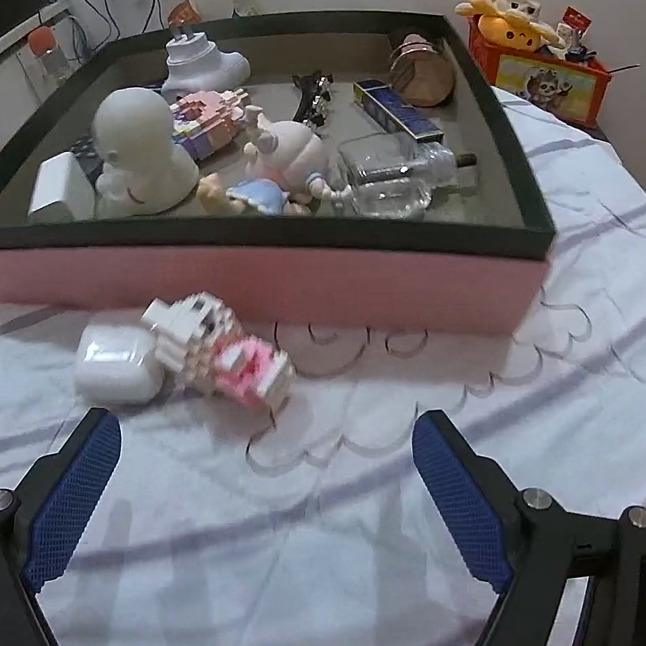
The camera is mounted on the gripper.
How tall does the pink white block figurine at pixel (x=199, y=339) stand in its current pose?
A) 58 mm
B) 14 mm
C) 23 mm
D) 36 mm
D
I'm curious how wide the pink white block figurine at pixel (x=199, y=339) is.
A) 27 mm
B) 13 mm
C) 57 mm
A
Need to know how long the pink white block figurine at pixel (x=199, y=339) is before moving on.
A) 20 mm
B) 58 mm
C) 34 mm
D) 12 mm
B
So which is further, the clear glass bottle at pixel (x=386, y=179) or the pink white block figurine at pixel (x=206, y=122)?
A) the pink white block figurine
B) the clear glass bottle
A
